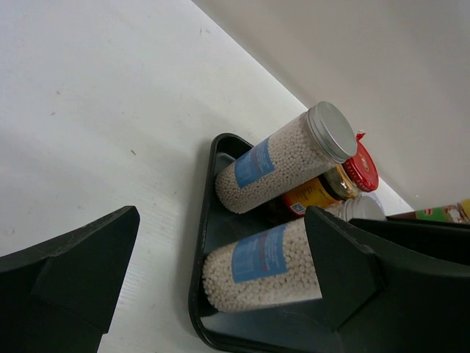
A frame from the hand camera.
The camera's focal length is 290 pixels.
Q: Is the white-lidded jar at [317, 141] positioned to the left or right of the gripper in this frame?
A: right
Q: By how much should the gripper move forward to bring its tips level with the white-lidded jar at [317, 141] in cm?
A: 9.7
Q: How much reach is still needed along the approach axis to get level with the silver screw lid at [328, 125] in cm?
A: 10.7
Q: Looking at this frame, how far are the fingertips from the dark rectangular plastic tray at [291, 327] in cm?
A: 24.0
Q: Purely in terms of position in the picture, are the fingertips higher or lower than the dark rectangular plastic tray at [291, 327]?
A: higher
